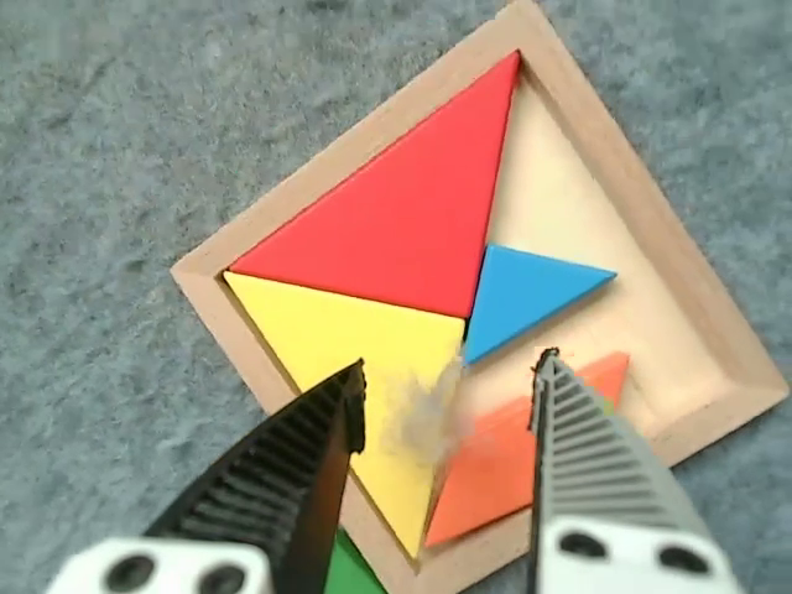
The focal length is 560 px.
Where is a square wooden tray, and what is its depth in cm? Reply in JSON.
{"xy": [705, 376], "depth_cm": 14.9}
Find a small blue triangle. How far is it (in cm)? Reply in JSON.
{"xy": [526, 287], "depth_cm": 14.7}
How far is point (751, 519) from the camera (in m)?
0.154
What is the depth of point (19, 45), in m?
0.166
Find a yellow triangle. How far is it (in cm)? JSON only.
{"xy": [317, 331], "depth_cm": 15.3}
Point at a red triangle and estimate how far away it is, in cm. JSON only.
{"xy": [394, 235], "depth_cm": 14.9}
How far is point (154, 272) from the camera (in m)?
0.167
